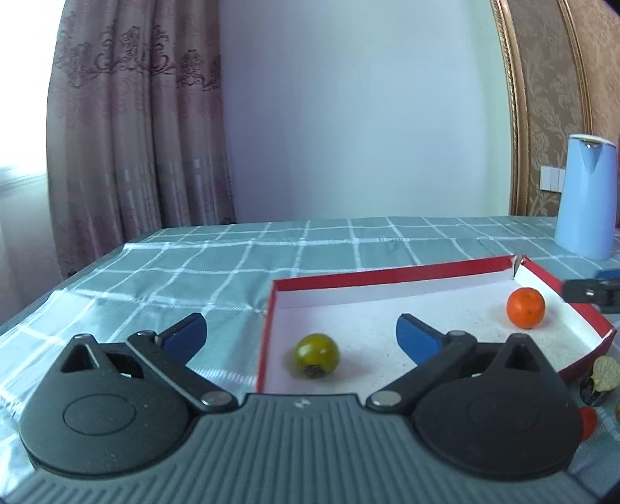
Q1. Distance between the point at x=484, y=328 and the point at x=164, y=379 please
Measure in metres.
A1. Roughly 0.281 m.

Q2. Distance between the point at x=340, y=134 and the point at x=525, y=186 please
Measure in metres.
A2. Roughly 0.762 m.

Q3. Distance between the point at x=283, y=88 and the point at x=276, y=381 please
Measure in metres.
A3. Roughly 1.205 m.

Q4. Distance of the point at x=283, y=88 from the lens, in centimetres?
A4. Roughly 111.7 cm.

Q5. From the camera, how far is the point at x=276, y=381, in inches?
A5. Roughly 8.1 in.

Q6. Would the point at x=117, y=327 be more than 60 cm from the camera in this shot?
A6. No.

